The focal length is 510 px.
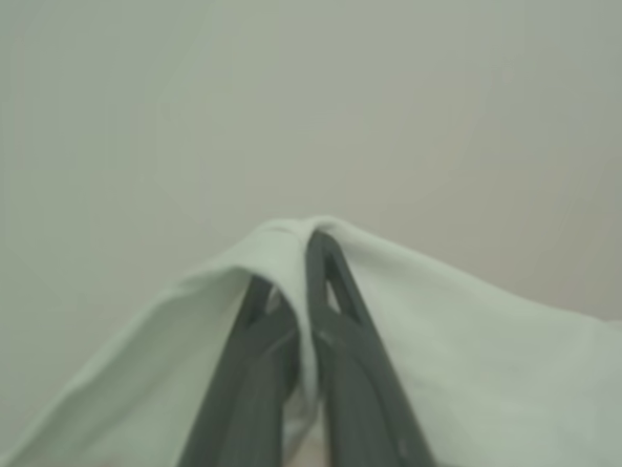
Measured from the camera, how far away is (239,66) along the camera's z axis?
0.276 meters

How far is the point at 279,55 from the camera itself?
0.917 ft

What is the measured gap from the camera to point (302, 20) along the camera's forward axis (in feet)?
0.915

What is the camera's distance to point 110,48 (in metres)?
0.261

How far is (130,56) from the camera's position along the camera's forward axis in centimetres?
26.4

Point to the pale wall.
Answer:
(26, 44)
